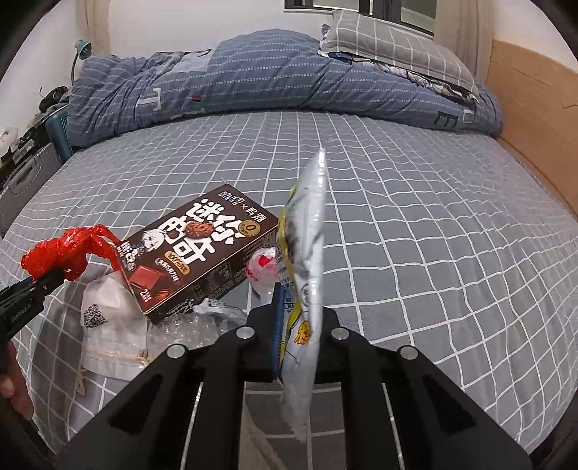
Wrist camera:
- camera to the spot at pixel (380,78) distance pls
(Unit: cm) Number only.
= 56.1
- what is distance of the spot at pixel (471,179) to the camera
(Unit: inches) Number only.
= 15.2
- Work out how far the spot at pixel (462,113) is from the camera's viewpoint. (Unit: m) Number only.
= 0.587
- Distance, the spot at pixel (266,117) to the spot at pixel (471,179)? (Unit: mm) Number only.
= 588
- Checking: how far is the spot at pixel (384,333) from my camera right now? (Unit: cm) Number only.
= 17.3
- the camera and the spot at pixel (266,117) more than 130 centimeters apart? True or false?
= False.
